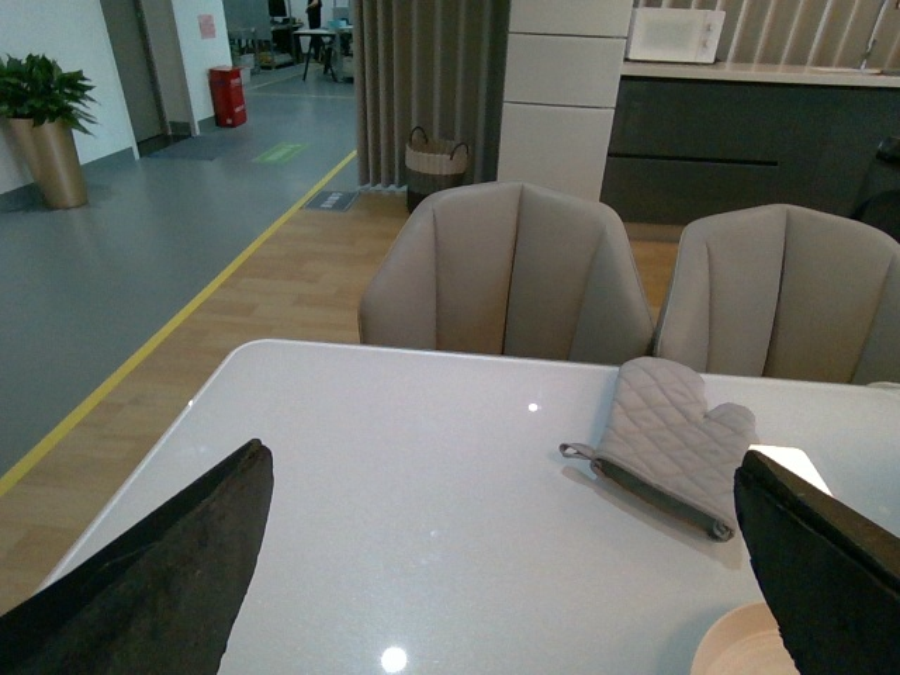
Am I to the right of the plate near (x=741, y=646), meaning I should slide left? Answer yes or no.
no
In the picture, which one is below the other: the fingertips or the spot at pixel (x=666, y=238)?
the fingertips
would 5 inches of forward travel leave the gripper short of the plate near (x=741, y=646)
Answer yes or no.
yes
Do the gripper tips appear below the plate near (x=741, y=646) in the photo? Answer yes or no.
no
